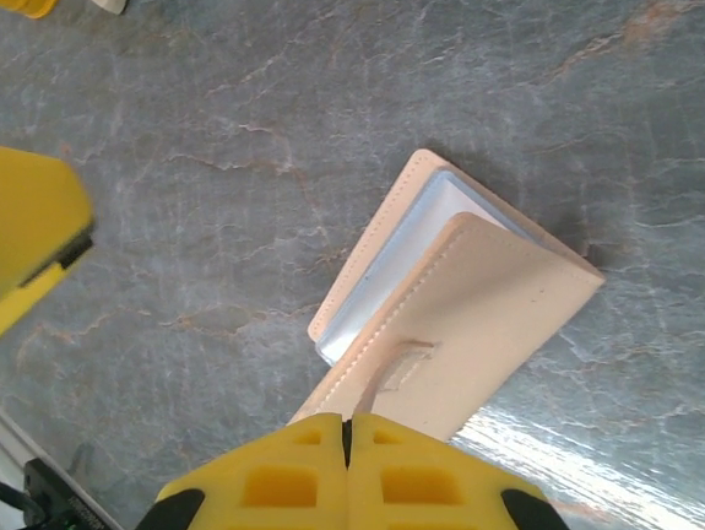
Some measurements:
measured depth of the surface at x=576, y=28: 15.9 centimeters
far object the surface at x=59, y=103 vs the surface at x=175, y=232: the surface at x=59, y=103
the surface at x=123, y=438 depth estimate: 35.2 centimeters
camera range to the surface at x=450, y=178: 17.8 centimeters
